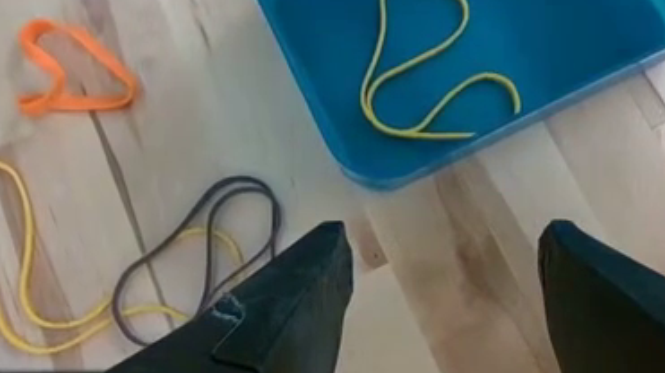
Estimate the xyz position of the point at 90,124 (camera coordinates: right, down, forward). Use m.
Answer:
(-0.100, -0.026, 0.255)

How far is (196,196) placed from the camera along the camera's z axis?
9.73 inches

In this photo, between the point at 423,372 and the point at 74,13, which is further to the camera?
the point at 74,13

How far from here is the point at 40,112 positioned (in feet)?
0.842

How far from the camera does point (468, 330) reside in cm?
23.2

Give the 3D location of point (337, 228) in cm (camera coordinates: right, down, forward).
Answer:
(0.1, 0.7, 10.3)

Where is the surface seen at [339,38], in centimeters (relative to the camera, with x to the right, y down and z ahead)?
(0.4, -6.6, 25.8)

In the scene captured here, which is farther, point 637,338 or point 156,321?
point 156,321

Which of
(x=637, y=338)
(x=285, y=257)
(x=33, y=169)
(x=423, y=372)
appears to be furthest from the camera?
(x=33, y=169)

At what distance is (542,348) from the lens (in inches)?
9.02

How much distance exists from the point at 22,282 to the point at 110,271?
0.109 ft

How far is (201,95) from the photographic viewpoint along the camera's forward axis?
0.256m

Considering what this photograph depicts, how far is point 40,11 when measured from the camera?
0.267 m

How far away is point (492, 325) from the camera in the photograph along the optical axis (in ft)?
0.761

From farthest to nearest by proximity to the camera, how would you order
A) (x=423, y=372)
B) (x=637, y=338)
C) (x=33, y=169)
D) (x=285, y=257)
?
(x=33, y=169) > (x=423, y=372) > (x=285, y=257) > (x=637, y=338)

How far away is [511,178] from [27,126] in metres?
0.204

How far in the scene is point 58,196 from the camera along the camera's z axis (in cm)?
24.9

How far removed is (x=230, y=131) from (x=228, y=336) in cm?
19.2

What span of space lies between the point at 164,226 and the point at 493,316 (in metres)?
0.137

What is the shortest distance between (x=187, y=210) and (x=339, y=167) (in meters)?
0.064

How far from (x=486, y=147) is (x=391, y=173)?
0.043 m

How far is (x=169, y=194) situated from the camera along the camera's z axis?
0.813ft

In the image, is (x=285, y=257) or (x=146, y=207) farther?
(x=146, y=207)
